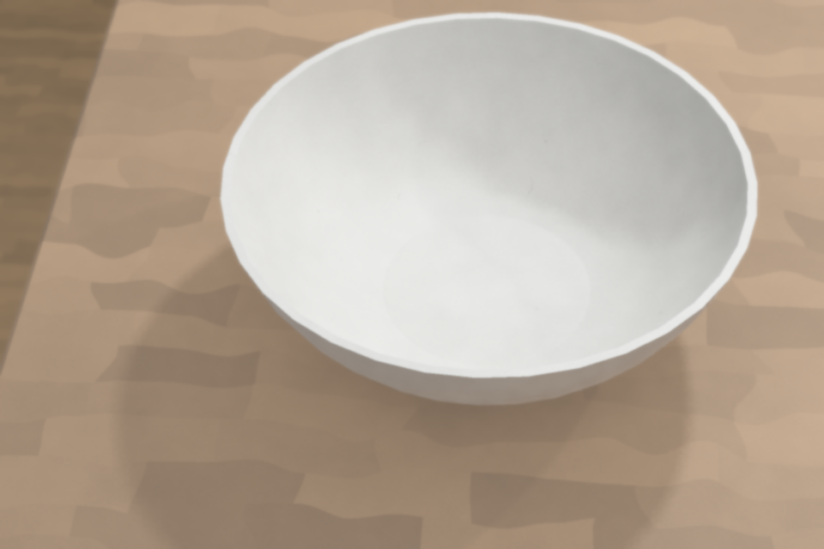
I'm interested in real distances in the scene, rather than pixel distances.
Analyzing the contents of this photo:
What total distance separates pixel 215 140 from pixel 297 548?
0.20 metres

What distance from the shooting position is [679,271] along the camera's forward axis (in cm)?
59.0

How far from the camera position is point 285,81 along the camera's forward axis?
0.61 meters

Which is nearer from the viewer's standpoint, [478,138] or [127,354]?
[127,354]

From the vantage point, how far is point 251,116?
597 millimetres

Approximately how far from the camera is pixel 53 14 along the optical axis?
2.19 m

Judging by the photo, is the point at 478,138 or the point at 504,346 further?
the point at 478,138

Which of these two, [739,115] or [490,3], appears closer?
[739,115]

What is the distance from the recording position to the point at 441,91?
0.64 metres

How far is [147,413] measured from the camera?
1.903 feet

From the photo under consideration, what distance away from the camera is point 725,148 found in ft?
1.93

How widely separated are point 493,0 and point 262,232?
0.20 m

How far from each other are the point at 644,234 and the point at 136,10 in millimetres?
255

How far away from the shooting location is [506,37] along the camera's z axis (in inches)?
25.03

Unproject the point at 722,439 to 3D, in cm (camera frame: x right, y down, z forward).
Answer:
(10.2, 5.4, 56.7)

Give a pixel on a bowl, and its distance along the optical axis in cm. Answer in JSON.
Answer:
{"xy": [488, 204], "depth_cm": 64.0}

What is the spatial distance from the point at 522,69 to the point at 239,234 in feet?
0.46

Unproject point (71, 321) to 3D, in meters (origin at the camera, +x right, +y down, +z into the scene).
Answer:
(-0.121, 0.017, 0.610)
